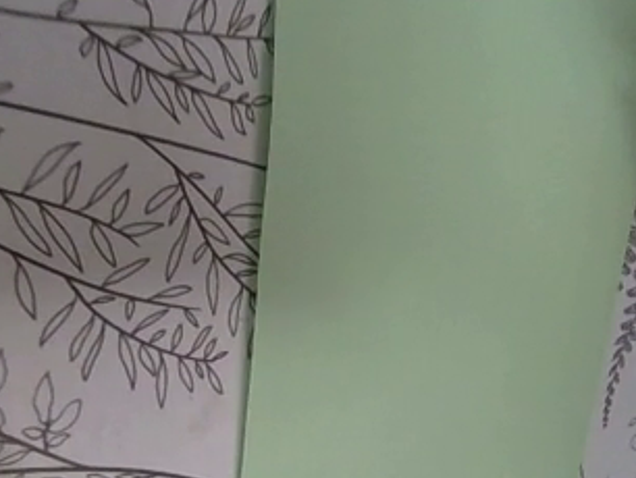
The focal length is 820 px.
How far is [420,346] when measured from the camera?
147mm

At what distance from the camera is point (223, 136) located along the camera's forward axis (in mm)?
107

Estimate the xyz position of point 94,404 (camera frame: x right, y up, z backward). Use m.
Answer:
(-0.029, -0.022, -0.104)

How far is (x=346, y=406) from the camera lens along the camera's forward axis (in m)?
0.137

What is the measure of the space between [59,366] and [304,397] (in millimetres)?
44

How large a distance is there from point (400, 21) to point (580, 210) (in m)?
0.068

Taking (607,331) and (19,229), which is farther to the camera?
(607,331)

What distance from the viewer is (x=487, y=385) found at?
0.539 feet

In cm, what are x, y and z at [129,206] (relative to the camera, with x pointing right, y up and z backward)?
(-2.3, 0.4, -10.1)

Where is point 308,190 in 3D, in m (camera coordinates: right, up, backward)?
(-0.002, 0.007, -0.120)

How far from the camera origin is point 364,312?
135 millimetres

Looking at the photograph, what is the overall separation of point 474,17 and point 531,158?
3.2cm

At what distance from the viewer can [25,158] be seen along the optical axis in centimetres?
9.0

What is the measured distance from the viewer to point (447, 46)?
0.132m

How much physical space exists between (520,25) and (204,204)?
68mm

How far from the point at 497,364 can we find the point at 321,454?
4.7cm

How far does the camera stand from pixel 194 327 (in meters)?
0.112

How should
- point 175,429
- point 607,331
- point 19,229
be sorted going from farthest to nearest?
point 607,331
point 175,429
point 19,229

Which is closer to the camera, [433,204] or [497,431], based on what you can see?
[433,204]

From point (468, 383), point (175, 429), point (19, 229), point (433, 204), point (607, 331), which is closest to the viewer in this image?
point (19, 229)

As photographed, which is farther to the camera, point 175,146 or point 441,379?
point 441,379

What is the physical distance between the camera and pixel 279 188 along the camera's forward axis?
4.57 inches
